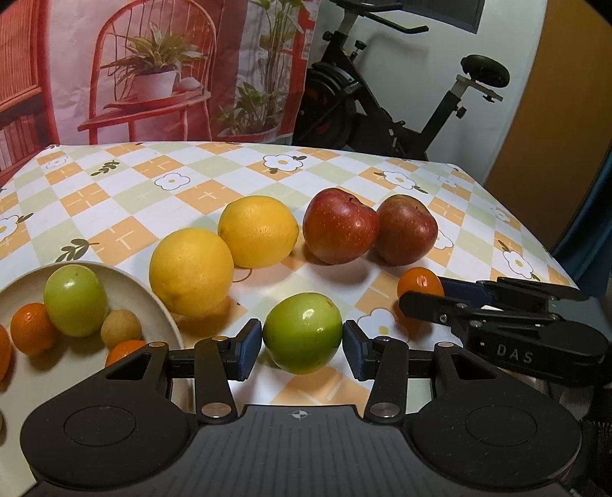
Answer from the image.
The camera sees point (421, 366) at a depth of 0.092 m.
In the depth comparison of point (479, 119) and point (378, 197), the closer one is point (378, 197).
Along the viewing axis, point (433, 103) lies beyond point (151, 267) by 0.962 m.
